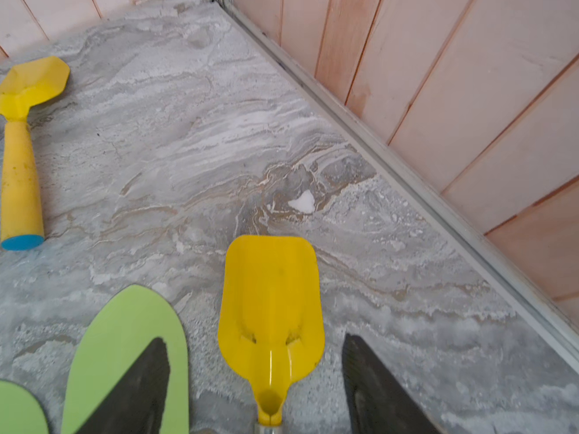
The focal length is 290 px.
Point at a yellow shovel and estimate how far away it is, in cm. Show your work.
Position in the image: (272, 309)
Edges: (218, 343), (324, 343)
Span in the image = 324 - 218 = 106 px
Actual span ~ 6.4 cm
Distance from the camera = focal length * actual span / span in the image = 290 * 6.4 / 106 = 17.5 cm
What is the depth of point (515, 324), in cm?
19.8
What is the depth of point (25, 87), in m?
0.274
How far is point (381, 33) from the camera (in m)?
0.264
